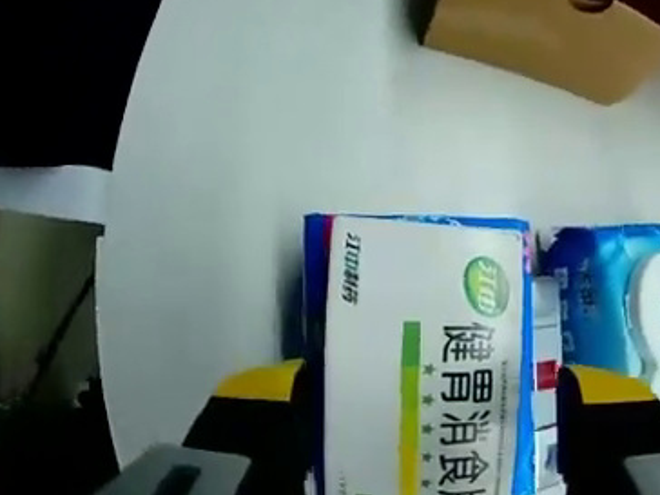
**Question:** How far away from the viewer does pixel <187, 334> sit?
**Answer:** ~20.4cm

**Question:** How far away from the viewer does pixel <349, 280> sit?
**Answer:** ~12.5cm

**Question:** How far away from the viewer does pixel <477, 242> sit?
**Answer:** ~12.4cm

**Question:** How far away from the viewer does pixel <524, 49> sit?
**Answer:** ~19.8cm

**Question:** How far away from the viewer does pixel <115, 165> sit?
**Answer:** ~22.0cm

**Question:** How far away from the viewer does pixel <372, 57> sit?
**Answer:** ~22.9cm

